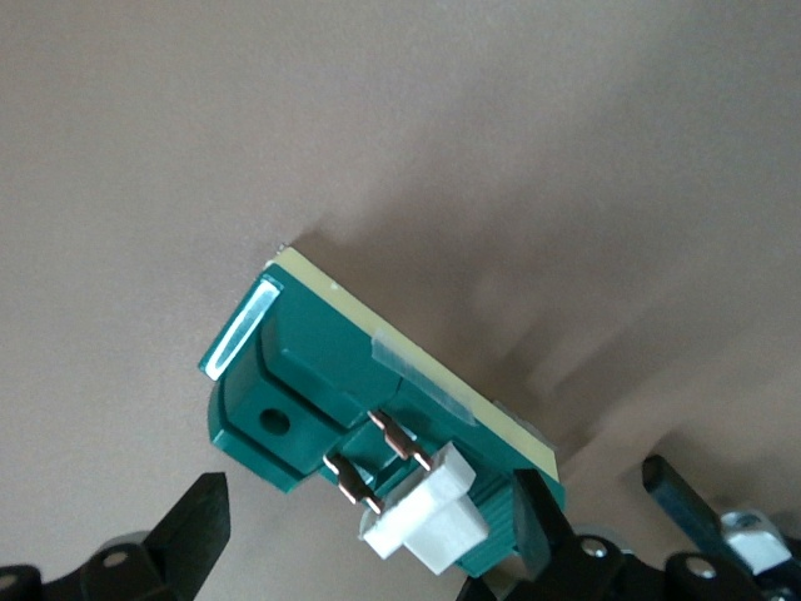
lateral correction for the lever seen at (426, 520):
right
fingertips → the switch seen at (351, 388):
0.05 m
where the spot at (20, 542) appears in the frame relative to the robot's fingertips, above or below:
below
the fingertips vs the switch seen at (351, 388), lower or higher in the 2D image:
lower
